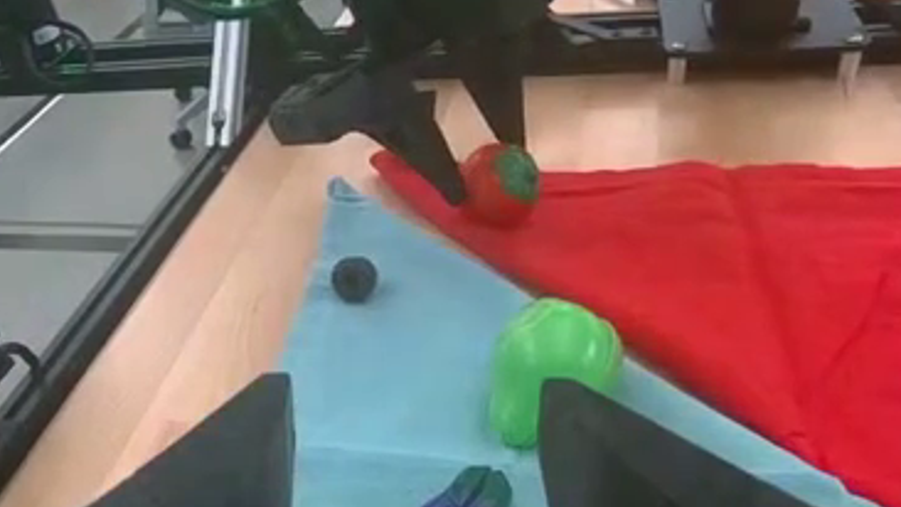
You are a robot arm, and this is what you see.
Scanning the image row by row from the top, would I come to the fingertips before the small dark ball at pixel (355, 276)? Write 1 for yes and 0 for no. 0
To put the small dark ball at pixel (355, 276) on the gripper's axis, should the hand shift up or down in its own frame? down
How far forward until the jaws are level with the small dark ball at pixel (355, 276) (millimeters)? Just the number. 295
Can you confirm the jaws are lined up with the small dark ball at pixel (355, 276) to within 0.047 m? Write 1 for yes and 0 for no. 0
